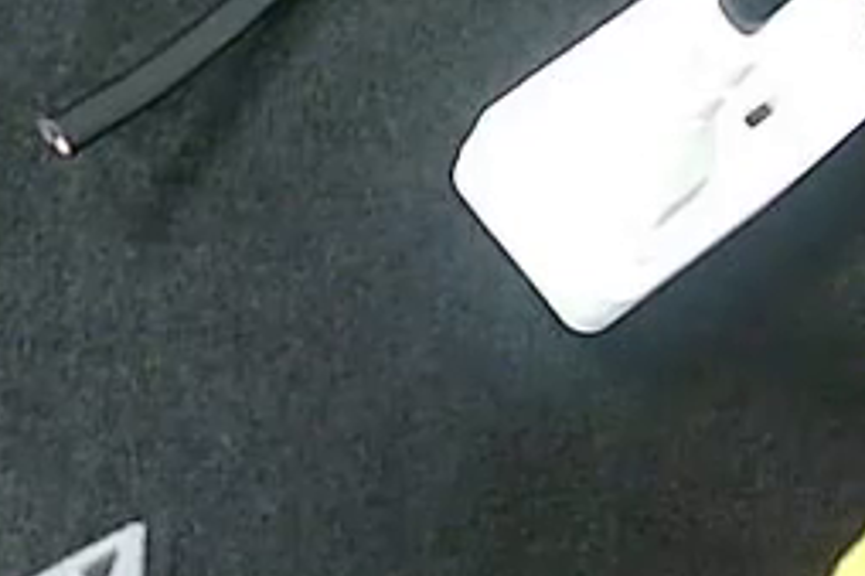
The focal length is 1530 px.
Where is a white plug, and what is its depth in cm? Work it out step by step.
Location: (672, 120)
Endpoints: (608, 23), (753, 213)
Apparent size = sqrt((753 - 608)^2 + (213 - 23)^2) = 239 px
Real size ≈ 2.8 cm
Depth = focal length * real size / apparent size = 1530 * 2.8 / 239 = 17.9 cm
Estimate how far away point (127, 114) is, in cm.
18.1
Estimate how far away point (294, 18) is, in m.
0.196
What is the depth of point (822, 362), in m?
0.191
